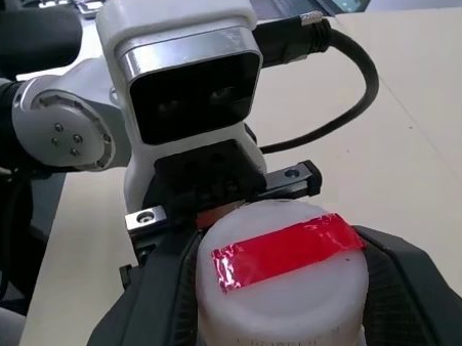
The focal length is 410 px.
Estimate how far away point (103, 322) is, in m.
0.066
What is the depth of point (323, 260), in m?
0.081
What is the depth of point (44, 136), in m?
0.244
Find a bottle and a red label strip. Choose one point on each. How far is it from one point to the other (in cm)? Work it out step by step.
Bottle: at (282, 266), depth ≈ 8.1 cm
Red label strip: at (245, 263), depth ≈ 8.1 cm
Gap in the image plane ≈ 0.7 cm
Depth gap = 8.1 - 8.1 = 0.0 cm
Straight-line distance = sqrt(gap in the image plane^2 + depth gap^2) = sqrt(0.7^2 + 0.0^2) = 0.7 cm
